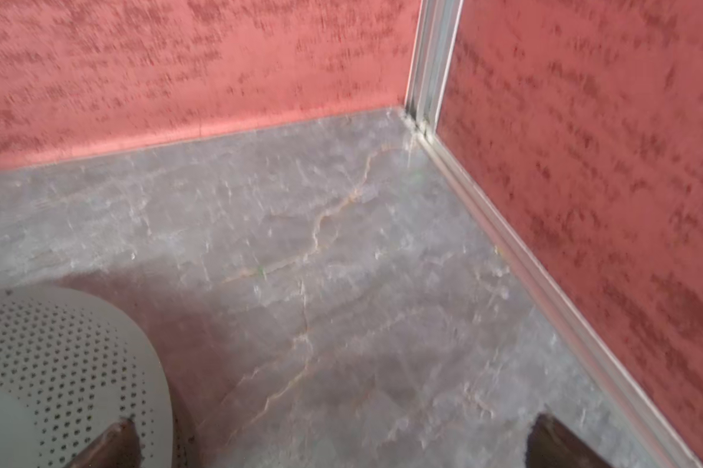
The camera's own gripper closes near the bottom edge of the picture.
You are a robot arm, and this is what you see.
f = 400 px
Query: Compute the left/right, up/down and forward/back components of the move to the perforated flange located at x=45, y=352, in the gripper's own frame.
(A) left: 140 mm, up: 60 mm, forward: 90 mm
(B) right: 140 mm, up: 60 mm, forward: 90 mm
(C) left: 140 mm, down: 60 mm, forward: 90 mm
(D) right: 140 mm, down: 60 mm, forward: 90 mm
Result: C
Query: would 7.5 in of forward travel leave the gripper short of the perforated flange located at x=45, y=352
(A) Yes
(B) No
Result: B
